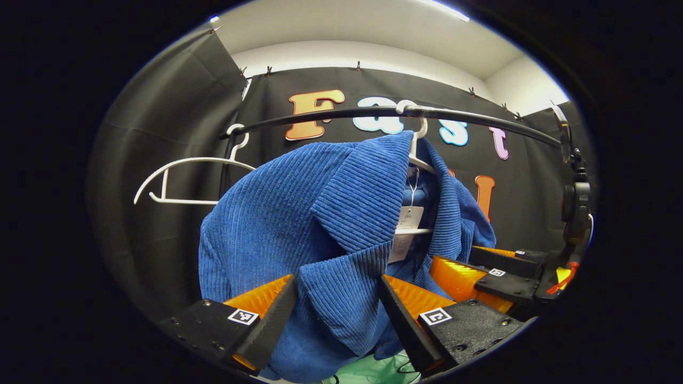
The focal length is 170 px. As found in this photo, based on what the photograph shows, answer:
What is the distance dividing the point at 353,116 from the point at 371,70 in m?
0.81

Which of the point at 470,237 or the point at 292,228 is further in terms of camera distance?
the point at 470,237

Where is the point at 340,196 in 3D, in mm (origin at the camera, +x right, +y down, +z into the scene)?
(0, 1, 124)

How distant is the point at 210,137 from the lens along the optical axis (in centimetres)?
51.6

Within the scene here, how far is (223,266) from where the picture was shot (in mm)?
99

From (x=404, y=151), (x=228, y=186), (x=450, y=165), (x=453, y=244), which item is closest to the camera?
(x=404, y=151)

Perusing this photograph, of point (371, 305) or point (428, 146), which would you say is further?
point (428, 146)

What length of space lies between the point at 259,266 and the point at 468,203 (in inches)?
10.38

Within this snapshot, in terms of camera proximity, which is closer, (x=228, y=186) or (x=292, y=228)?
(x=292, y=228)

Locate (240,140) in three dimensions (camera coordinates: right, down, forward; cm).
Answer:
(-21.7, -13.7, 30.9)

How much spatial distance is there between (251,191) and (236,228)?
0.105ft

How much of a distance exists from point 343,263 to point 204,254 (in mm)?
114

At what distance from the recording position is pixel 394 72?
675 millimetres

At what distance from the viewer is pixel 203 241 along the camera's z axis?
9.8 cm

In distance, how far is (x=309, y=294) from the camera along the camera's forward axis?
10.2 cm

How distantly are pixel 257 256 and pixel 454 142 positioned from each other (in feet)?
2.89

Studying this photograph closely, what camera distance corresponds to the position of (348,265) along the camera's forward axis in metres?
0.12

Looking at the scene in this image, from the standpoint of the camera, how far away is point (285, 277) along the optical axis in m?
0.11

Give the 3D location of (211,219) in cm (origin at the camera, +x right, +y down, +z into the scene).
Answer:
(-9.6, 2.0, 9.9)

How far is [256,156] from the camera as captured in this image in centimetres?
67.2

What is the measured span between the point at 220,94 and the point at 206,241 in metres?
0.84

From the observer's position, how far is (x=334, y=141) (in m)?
0.66

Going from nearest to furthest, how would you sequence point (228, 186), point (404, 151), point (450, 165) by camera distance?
1. point (404, 151)
2. point (228, 186)
3. point (450, 165)
